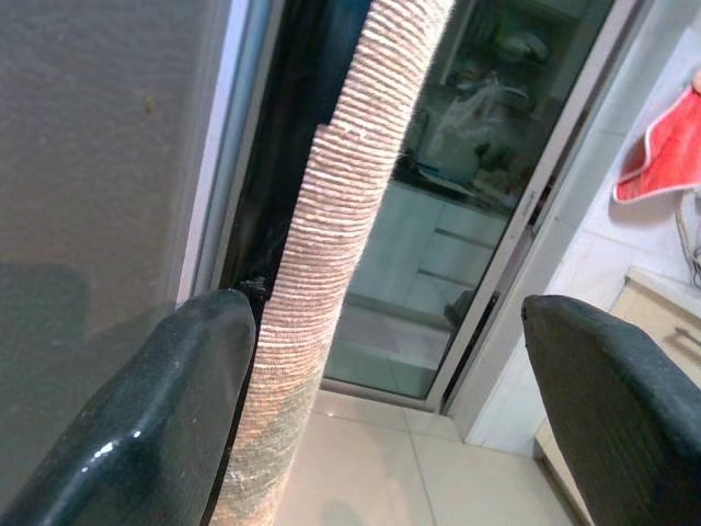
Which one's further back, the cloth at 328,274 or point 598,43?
Point 598,43
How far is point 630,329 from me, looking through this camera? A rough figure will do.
About 0.08 metres
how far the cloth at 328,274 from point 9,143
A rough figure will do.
About 0.07 metres
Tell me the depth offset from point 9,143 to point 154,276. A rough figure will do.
About 0.02 metres
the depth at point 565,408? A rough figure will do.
About 0.08 metres
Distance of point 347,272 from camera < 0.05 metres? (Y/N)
N
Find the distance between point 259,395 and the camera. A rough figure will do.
About 0.11 metres
